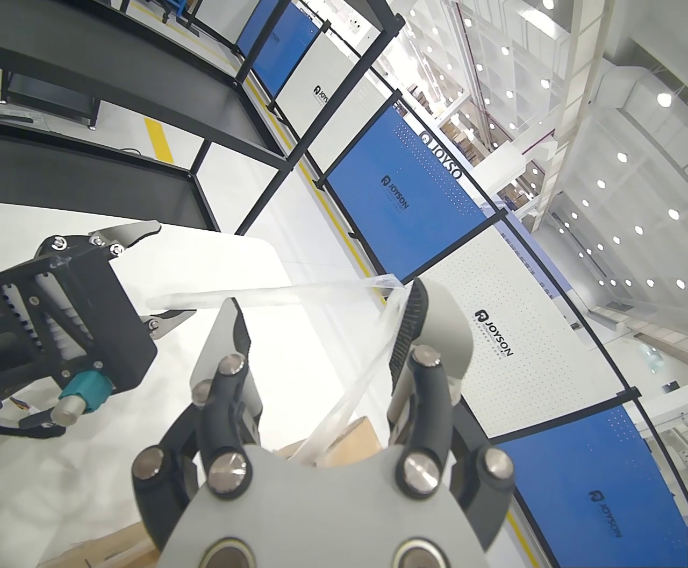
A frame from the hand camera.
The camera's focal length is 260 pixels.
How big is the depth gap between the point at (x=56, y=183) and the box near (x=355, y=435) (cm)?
35.9 centimetres.
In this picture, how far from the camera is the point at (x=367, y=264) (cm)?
250.8 centimetres.
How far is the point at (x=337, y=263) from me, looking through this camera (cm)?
212.6 centimetres.
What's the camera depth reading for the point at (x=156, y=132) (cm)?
152.2 centimetres.
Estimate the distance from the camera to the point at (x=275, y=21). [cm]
66.1 centimetres.
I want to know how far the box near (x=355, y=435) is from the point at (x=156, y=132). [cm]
197.1 centimetres.
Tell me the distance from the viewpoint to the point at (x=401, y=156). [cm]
229.5 centimetres.
